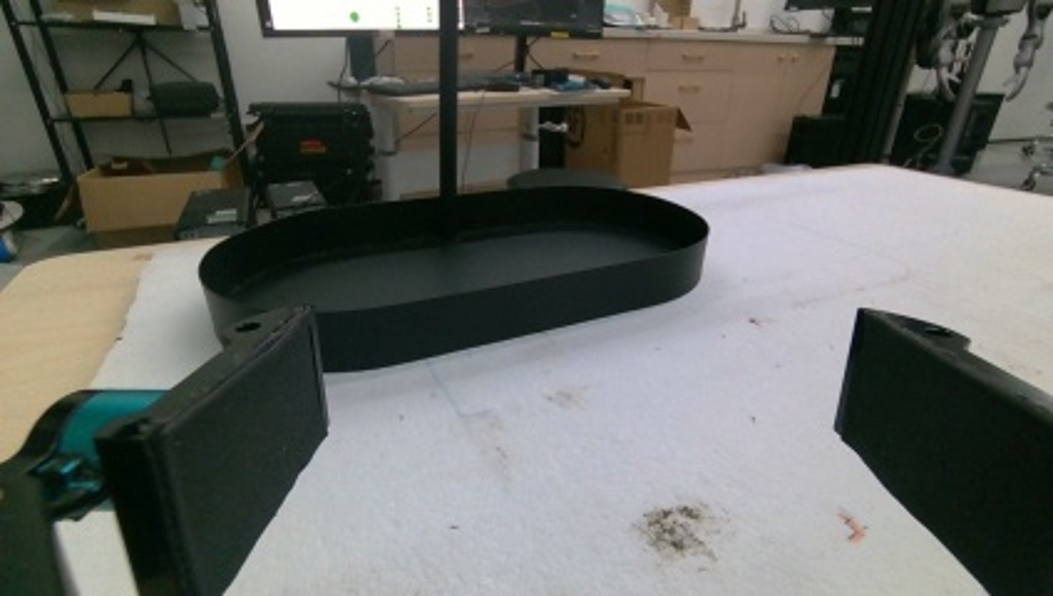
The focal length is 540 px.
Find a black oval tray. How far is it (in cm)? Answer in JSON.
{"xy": [460, 271], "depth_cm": 34.2}
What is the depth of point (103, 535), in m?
0.160
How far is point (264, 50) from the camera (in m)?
2.631
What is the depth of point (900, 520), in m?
0.170
